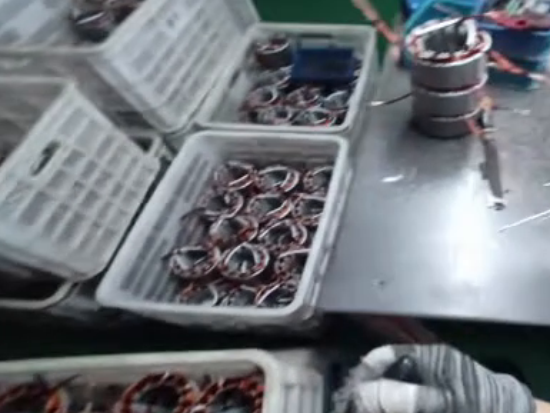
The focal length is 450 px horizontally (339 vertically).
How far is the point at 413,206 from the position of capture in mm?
666

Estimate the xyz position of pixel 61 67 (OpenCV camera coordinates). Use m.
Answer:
(-0.446, -0.412, 1.238)

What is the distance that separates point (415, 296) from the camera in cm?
59.2

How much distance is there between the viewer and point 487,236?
0.607 m

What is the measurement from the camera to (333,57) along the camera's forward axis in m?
1.447

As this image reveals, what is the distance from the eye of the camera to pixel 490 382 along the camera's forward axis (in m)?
0.261

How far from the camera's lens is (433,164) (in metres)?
0.707

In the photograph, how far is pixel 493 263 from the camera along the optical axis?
0.582 m

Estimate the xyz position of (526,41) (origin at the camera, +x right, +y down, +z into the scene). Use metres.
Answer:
(0.394, -0.356, 0.651)

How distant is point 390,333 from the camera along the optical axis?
0.837 m

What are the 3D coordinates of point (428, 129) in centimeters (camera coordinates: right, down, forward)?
(25.3, -17.4, 72.8)

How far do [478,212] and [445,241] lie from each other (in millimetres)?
80

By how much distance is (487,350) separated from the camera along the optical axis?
1.045m
